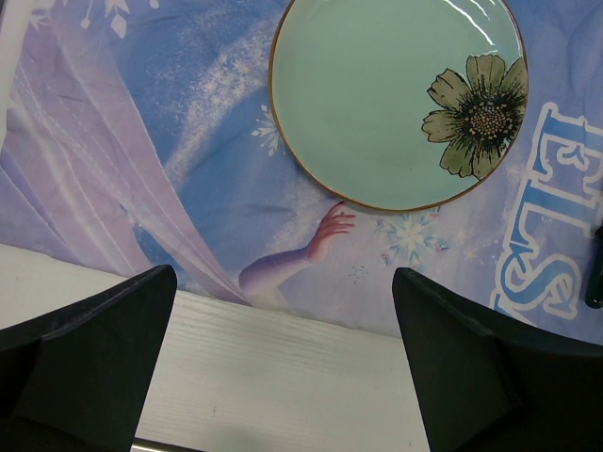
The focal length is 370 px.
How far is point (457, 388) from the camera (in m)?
0.09
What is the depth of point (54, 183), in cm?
27.4
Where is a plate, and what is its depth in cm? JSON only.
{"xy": [399, 96], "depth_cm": 28.8}
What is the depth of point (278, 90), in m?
0.28
